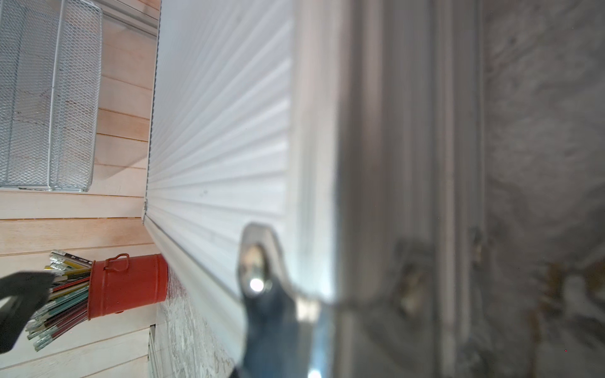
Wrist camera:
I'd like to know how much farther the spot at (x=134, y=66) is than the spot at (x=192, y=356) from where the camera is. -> 23.1 centimeters
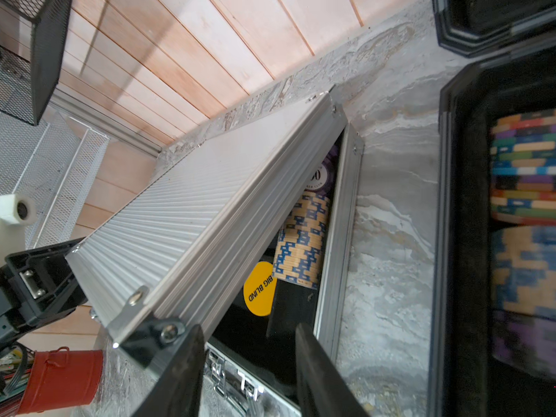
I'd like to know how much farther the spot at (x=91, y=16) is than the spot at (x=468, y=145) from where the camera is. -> 19.7 centimeters
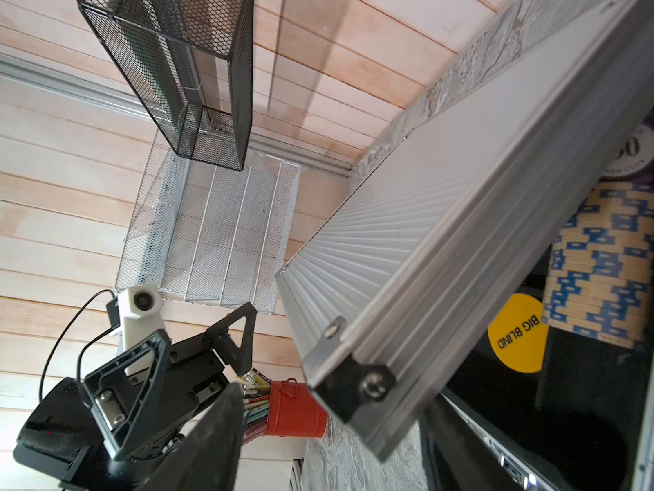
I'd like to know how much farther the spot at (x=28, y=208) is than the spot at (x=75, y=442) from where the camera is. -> 31.1 centimeters
